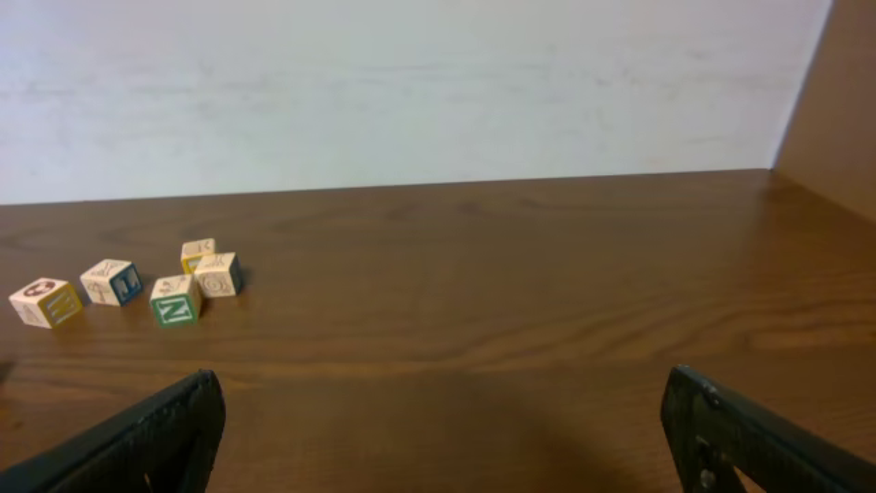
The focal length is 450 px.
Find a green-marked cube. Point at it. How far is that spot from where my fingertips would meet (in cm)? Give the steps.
Where the fingertips would meet: at (432, 407), depth ≈ 9.5 cm
Green-marked cube: at (174, 300), depth ≈ 36.1 cm
Ahead = object depth - fingertip depth = 36.1 - 9.5 = 26.6 cm
Right of the fingertips ≈ -21.2 cm
Down from the fingertips ≈ 1.1 cm
Total distance = sqrt(ahead^2 + right^2 + down^2) = sqrt(26.6^2 + (-21.2)^2 + 1.1^2) = 34.0 cm
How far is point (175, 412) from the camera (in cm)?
7.9
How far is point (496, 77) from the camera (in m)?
0.550
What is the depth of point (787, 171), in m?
0.622
